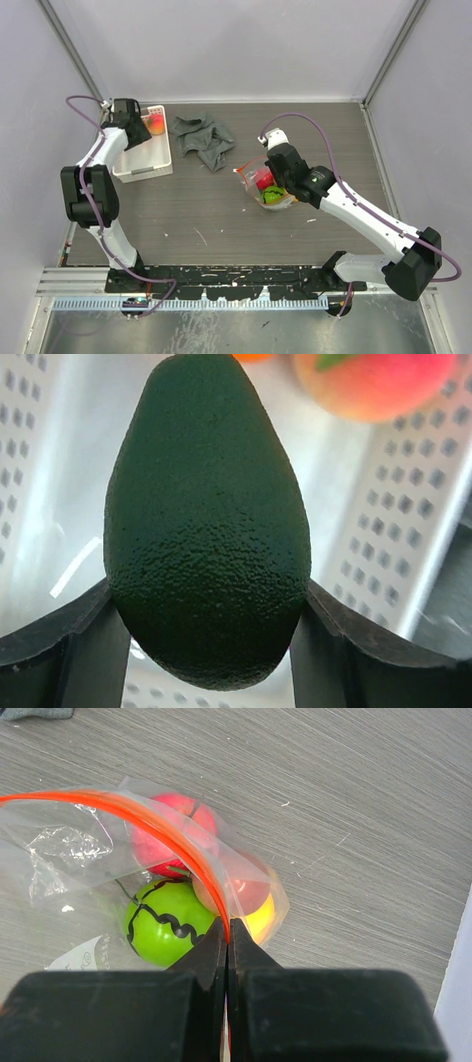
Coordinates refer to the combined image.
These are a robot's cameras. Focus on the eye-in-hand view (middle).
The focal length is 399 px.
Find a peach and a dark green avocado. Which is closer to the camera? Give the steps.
Peach: pixel (395, 364), depth ≈ 17.0 cm
Dark green avocado: pixel (205, 490), depth ≈ 9.6 cm
Compare the depths: 9.6 < 17.0
Closer to the camera: dark green avocado
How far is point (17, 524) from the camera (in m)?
0.223
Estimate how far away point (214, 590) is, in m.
0.097
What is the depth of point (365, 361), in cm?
17.1
